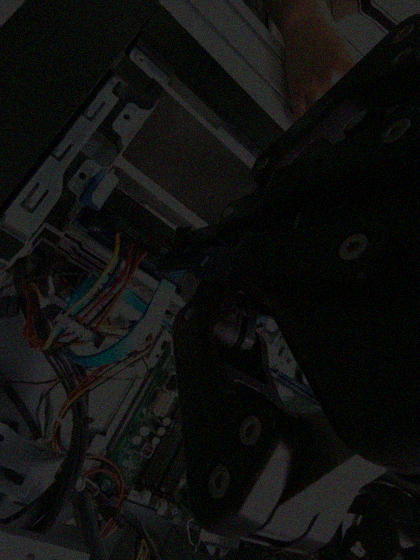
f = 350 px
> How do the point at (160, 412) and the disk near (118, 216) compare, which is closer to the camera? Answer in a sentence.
The disk near (118, 216) sits closer.
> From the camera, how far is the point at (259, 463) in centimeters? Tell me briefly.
Roughly 6.4cm from the viewpoint.
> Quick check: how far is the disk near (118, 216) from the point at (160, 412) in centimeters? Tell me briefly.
About 20.9cm apart.
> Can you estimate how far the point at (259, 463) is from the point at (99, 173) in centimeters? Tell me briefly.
14.0cm or so.
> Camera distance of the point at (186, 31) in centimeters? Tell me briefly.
Roughly 16.2cm.
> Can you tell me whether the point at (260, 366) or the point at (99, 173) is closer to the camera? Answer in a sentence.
The point at (260, 366) is the nearer one.
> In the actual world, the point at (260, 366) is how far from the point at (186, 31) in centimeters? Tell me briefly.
Around 15.8cm.
